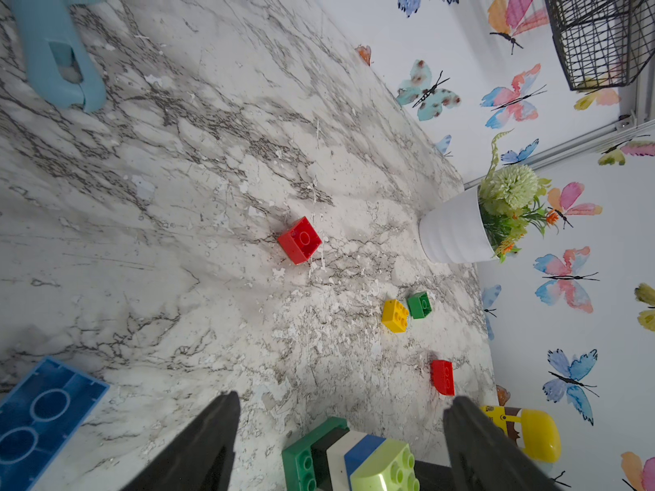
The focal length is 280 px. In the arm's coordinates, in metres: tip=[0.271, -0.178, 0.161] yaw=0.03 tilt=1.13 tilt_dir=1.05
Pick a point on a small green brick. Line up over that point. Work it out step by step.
Small green brick: pixel (296, 456)
Spot straight below the gripper: (177, 393)
Error right in the image ≈ 0.090 m
Error up in the image ≈ -0.044 m
Image right, in the arm's axes = (cos(yaw), sin(yaw)) = (cos(0.03), sin(0.03)) = (1.000, 0.030)
Image up, in the arm's axes = (-sin(yaw), cos(yaw)) = (-0.030, 1.000)
Move = error right × image right + error up × image up = 0.090 × (1.000, 0.030) + (-0.044) × (-0.030, 1.000) = (0.091, -0.041) m
Goal = tip + move = (0.271, -0.178) + (0.091, -0.041) = (0.362, -0.219) m
Distance to move = √(0.091² + (-0.041)²) = 0.100 m
Lined up before the move (within 0.02 m)? 0.100 ≥ 0.02, so no
